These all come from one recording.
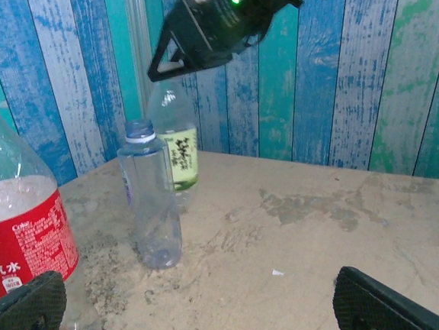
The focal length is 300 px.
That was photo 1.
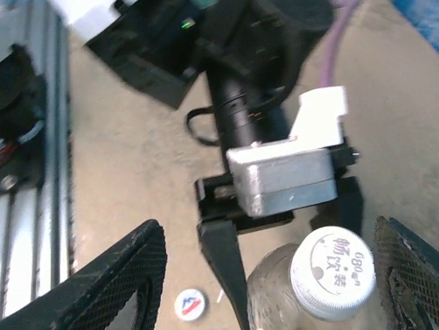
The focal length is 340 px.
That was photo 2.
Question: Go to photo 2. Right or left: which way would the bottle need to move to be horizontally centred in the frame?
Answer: Left

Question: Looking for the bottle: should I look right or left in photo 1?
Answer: Left

